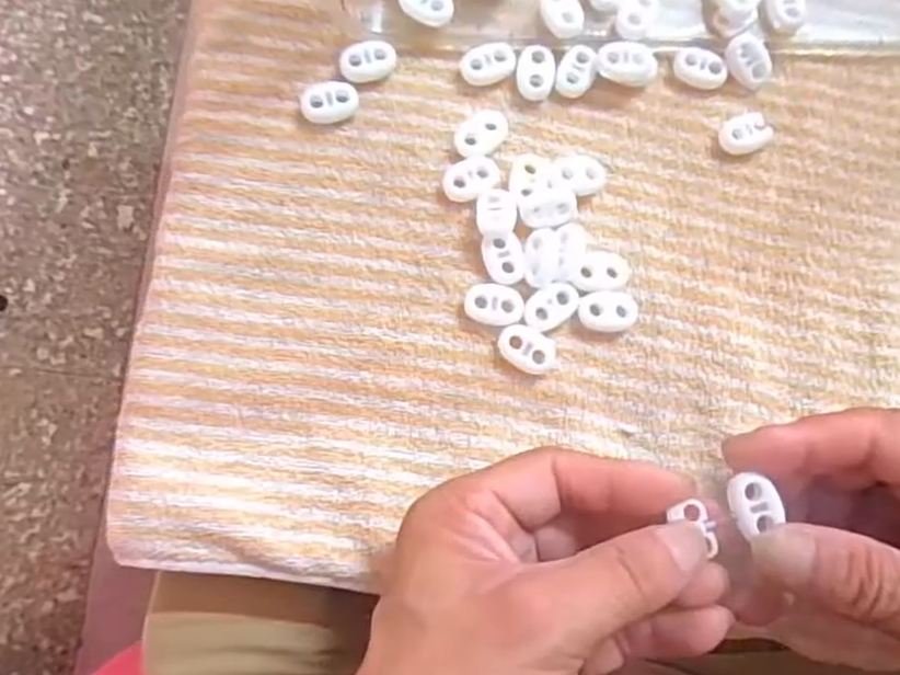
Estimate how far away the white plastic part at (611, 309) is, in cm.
28.4
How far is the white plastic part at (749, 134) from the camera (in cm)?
29.9
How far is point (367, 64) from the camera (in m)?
0.29
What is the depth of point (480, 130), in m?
0.29
